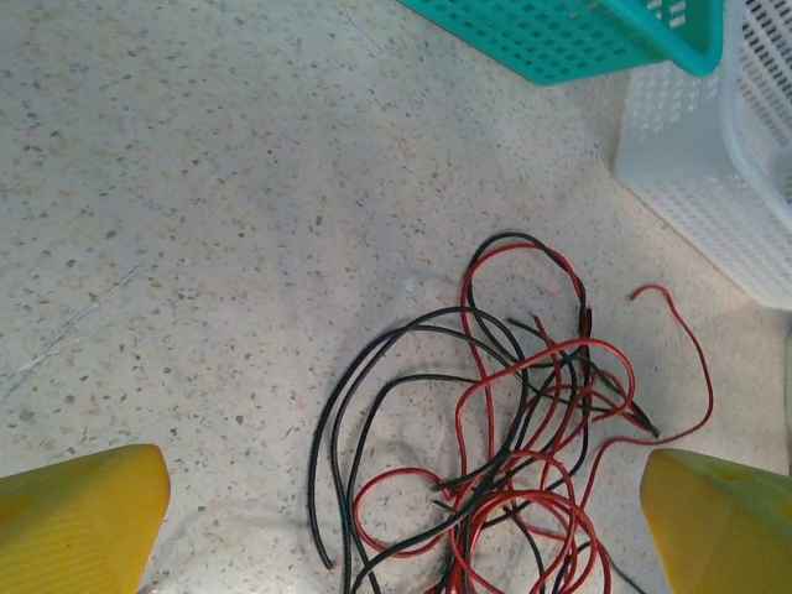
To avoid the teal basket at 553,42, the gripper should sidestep left.
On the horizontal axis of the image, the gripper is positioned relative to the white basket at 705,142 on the left.
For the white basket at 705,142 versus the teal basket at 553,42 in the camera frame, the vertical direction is down.
